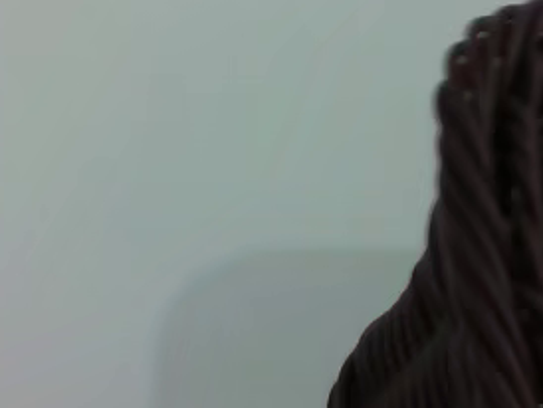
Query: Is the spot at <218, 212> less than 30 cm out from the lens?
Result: No.
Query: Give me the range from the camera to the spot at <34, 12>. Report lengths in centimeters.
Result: The spot at <34, 12> sits about 39.5 cm away.
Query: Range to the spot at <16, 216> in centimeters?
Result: The depth is 36.0 cm.
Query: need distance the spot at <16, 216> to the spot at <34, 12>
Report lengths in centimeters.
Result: Just about 7.5 cm.
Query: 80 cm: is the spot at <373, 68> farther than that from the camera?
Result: No.
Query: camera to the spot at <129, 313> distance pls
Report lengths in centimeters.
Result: About 35.1 cm from the camera.
